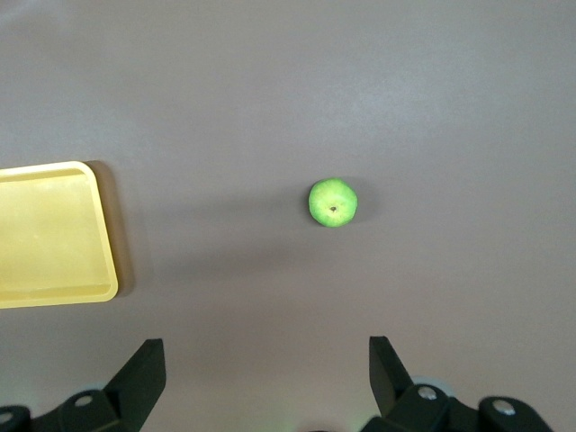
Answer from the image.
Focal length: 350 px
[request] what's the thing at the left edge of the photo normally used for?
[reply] holding or carrying things
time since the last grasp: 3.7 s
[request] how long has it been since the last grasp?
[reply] 3.7 seconds
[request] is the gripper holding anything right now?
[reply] no, the gripper is open and isn't holding anything.
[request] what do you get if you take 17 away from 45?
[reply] 45 minus 17 is 28.
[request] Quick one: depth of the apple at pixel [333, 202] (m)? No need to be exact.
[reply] 0.53 m
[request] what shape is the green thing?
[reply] it's roughly round, like a ball.
